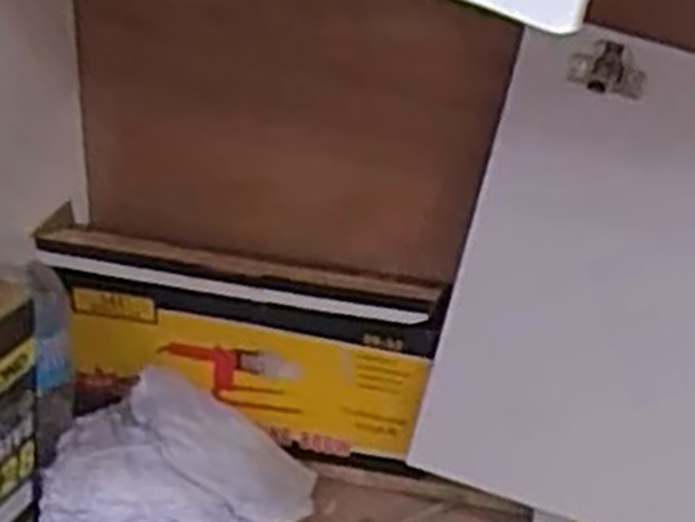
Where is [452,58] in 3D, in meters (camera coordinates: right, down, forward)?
(0.086, -0.166, 0.946)

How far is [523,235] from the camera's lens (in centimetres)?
99.1

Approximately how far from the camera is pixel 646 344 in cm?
100.4

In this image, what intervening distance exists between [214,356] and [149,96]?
0.857 ft

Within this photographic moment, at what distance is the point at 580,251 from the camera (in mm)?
986

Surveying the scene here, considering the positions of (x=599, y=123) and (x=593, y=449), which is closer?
(x=599, y=123)

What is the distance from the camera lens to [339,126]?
3.496 feet

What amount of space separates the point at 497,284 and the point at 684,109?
22.2cm

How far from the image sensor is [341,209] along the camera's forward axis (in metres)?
1.128

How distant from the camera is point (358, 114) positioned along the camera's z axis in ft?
3.422

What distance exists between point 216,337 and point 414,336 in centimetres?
19.6

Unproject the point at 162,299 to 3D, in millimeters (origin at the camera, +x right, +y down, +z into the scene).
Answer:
(-169, 35, 1093)

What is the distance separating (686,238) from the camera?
963 mm

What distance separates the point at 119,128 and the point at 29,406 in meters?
0.344

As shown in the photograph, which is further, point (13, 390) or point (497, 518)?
point (497, 518)

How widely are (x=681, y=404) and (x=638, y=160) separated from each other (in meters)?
0.229

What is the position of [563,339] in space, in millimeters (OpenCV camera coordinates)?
(192, 70, 1021)

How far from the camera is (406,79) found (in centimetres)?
99.1

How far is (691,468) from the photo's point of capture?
3.343 ft

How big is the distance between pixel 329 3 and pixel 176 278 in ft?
0.937
